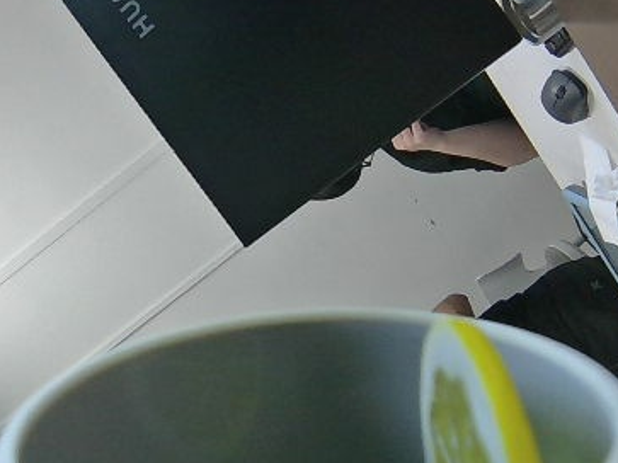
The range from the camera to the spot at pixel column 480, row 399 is 12 centimetres.
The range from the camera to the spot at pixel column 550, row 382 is 13 centimetres.
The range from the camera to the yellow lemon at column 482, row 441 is 12 centimetres.
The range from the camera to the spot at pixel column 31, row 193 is 265 centimetres.
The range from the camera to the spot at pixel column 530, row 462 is 11 centimetres.
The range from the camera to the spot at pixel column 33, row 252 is 270 centimetres.
